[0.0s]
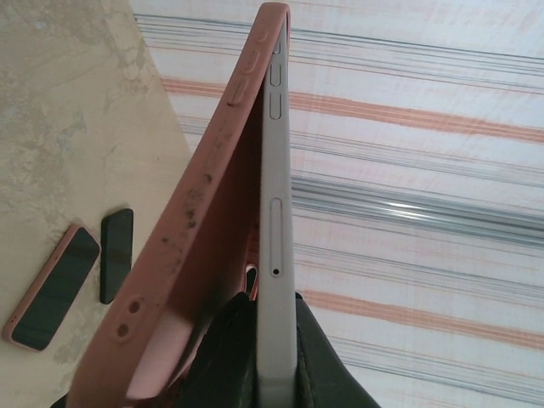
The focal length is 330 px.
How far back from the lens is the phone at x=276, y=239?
0.080 meters
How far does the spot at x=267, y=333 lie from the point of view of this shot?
0.068 meters
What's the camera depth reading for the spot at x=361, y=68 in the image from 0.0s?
0.497 meters
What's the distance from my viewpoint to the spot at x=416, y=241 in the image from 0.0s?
0.800 meters
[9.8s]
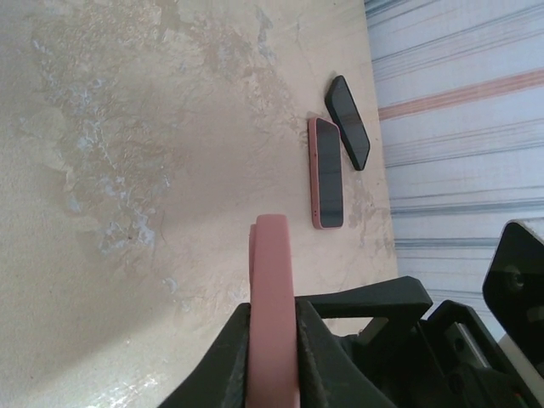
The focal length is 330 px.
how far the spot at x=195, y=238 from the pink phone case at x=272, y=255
0.190 meters
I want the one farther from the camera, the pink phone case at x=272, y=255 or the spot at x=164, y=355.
The spot at x=164, y=355
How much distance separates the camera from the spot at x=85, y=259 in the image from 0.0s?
0.451 meters
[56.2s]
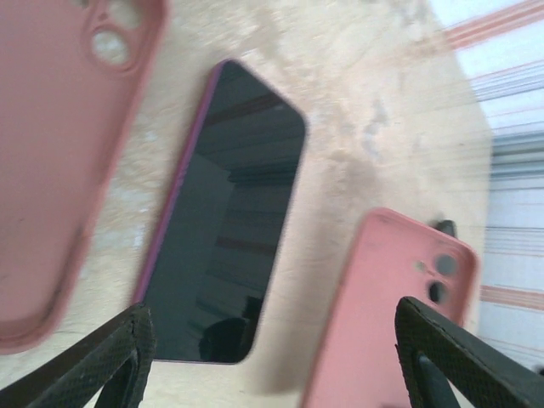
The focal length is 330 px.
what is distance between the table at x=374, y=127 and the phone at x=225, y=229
0.183 meters
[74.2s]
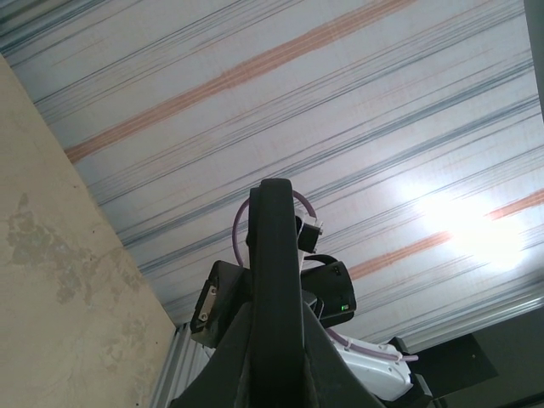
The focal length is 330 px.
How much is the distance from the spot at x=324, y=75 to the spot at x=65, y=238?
0.564 meters
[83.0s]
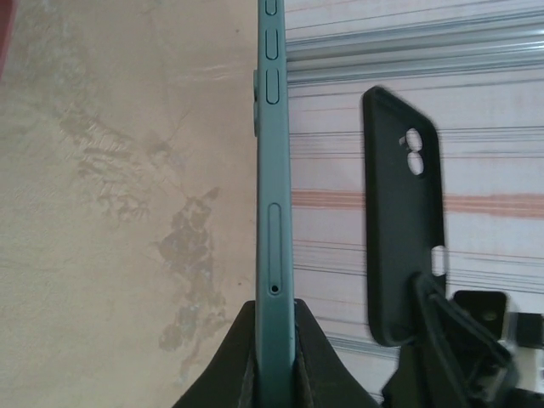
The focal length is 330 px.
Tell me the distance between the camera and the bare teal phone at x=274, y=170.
0.077 meters
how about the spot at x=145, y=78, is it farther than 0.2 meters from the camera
Yep
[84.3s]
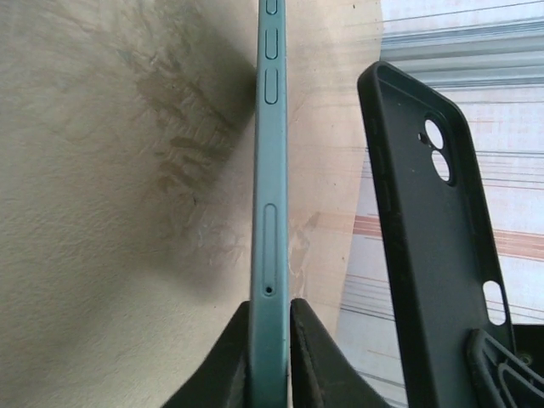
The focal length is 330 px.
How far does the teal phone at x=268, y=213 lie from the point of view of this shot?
0.074 meters
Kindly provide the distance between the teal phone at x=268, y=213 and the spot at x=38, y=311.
0.060 meters
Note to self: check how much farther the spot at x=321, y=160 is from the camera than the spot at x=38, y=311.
0.188 meters
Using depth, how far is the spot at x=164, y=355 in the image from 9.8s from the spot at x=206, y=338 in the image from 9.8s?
0.041 meters
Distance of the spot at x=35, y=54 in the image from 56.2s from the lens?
0.116 meters
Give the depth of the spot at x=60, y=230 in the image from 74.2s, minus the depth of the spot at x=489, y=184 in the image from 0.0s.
-0.157 meters
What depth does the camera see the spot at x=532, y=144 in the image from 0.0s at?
0.565 meters
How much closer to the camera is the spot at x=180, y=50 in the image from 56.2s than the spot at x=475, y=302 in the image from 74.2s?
0.701 meters
